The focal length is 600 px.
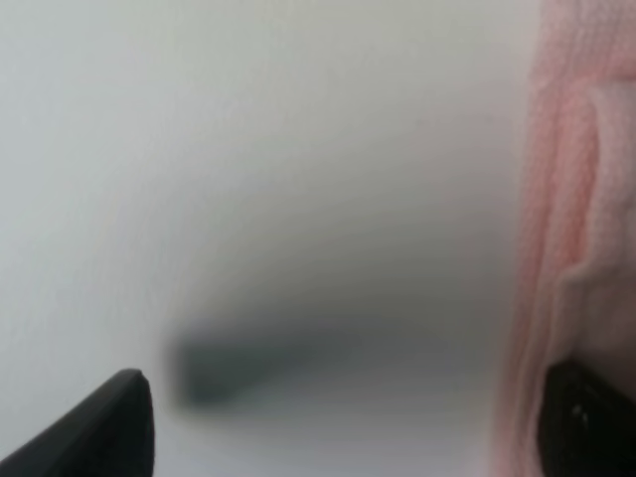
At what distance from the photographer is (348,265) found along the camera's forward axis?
0.11 metres

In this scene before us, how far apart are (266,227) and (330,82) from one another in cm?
2.8

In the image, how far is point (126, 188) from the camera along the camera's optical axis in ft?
0.36

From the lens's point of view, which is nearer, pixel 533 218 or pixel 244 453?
pixel 533 218

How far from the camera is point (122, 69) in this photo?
3.95 inches

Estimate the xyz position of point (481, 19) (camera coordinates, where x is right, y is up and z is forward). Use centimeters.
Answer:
(2.5, 3.3, 9.4)

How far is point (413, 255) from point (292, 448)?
0.175ft

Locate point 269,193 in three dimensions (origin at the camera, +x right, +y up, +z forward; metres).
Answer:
(-0.008, 0.008, 0.107)

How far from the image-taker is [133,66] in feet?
0.33

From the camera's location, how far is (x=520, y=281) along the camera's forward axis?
113 millimetres

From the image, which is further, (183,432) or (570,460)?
(183,432)

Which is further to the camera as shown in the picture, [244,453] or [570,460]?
[244,453]

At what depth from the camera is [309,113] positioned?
0.10 meters

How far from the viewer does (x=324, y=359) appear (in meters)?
0.12

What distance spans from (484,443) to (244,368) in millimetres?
53

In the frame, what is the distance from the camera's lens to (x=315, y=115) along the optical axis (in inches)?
3.98

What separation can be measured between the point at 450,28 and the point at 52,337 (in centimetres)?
9.5

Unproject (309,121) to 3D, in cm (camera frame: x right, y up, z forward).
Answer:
(-0.1, 1.9, 10.2)

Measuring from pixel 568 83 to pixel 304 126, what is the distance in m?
0.04

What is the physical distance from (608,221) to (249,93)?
64 millimetres

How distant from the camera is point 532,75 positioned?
0.320 ft
